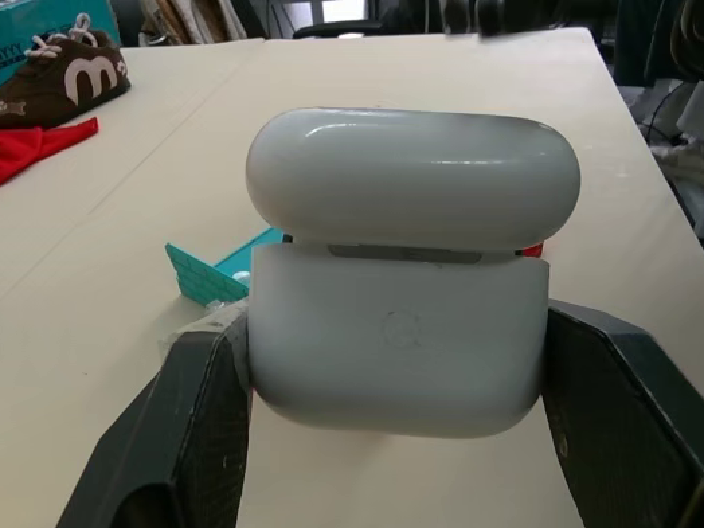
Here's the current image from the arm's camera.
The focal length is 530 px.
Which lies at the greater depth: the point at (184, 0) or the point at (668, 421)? I'd go with the point at (184, 0).
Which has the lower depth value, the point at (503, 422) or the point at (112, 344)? The point at (503, 422) is closer.
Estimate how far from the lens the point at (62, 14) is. Around 0.680 m.
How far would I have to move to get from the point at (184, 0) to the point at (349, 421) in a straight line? Around 1.087 m, point to point.
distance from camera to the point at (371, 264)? The depth is 0.087 m.
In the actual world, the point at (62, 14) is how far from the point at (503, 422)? Around 0.799 m.
